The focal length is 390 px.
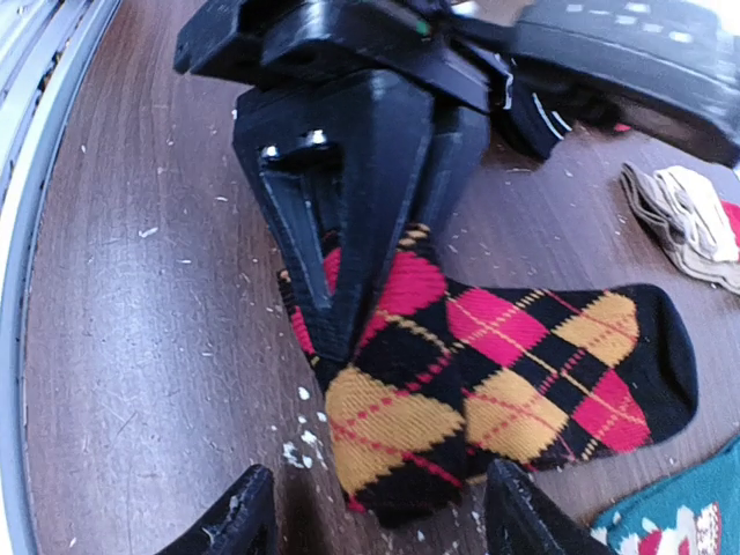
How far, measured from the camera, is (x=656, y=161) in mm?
280

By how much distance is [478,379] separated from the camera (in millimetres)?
128

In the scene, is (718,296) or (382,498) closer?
(382,498)

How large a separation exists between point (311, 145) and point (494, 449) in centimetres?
10.8

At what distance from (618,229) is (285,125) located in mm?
210

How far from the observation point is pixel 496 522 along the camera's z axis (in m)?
0.082

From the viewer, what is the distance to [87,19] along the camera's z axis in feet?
0.612

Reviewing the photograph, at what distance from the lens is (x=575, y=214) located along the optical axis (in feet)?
0.674

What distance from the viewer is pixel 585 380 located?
0.472 ft

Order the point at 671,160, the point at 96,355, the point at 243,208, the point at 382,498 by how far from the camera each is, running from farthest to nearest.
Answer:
the point at 671,160
the point at 243,208
the point at 96,355
the point at 382,498

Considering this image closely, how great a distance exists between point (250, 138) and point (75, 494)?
13.0cm

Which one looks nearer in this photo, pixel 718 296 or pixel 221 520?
pixel 221 520

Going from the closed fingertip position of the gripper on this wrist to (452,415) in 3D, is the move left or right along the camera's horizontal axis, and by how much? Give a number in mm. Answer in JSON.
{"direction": "right", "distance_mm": 17}

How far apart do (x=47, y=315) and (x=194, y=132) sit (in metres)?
0.104

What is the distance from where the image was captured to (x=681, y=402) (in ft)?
0.463

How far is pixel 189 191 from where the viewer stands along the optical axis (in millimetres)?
148

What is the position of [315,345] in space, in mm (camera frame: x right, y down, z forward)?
(-19, 22, 119)

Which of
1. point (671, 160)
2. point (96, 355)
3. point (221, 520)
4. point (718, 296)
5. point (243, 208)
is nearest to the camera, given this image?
point (221, 520)

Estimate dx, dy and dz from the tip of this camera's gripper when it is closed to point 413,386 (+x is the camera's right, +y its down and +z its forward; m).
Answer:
(0.008, -0.027, 0.002)

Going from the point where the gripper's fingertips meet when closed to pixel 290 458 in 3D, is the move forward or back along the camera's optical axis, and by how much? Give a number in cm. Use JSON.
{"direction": "forward", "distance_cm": 2.3}

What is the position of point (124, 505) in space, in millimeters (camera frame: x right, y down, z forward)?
(-80, 73, 92)

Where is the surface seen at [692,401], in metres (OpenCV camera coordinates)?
(0.152, 0.061, 0.140)

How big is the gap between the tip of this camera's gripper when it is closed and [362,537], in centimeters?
3.5

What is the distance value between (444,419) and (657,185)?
270 mm

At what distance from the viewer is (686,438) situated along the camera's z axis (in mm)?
158

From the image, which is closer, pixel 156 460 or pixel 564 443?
pixel 156 460

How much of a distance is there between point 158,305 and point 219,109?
105mm
